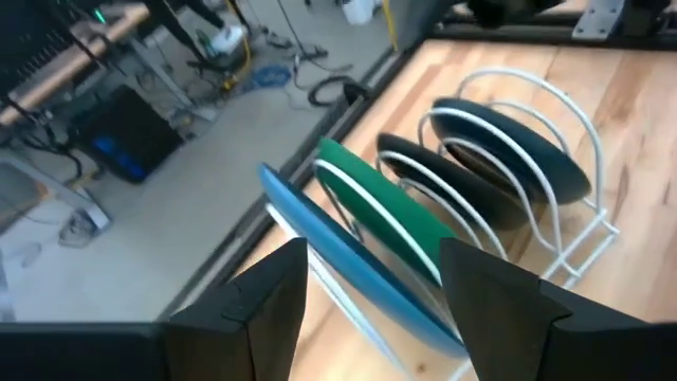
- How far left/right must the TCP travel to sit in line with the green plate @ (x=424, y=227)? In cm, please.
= right 4.9
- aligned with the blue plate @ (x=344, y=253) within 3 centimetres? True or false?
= False
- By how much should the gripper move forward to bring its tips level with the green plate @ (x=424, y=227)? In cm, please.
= 12.4
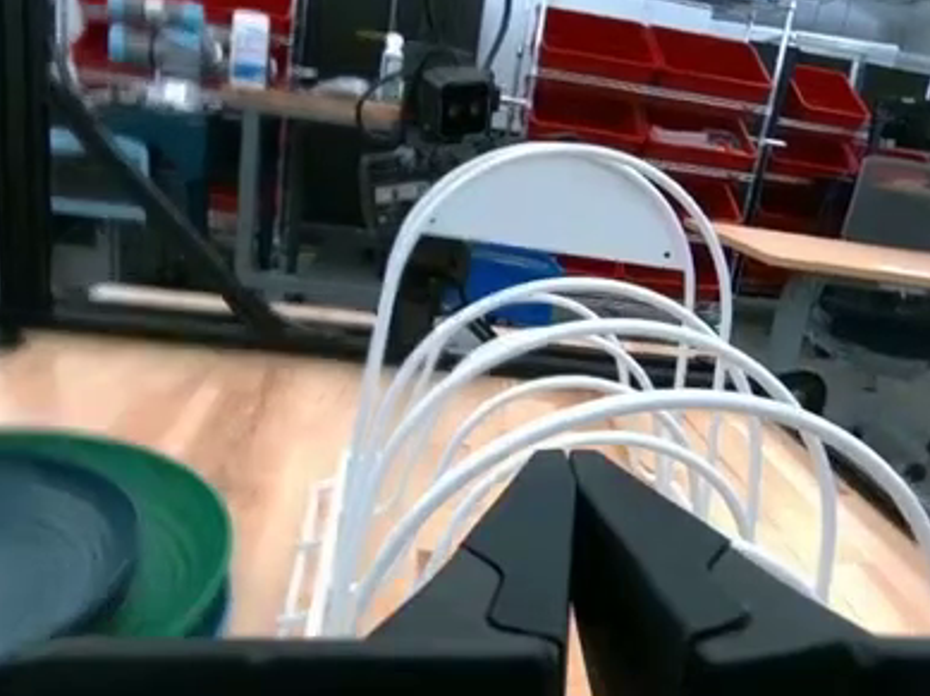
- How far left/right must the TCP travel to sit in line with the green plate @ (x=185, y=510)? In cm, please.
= left 16.5
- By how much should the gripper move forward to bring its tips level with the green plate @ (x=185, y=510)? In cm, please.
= 23.4
